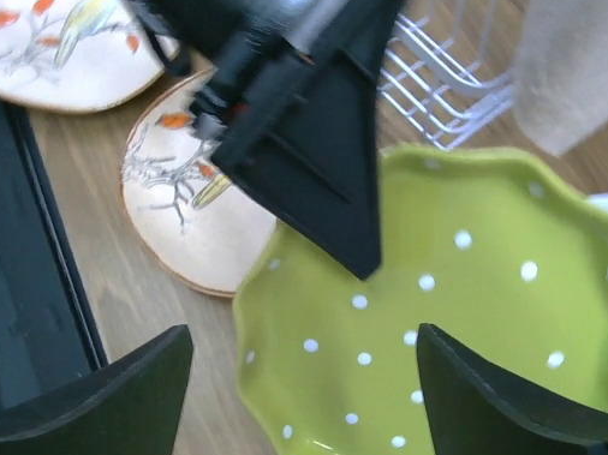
> Which is nearer the gripper, the pale plate at (58, 48) or the lime dotted plate at (501, 256)?
the lime dotted plate
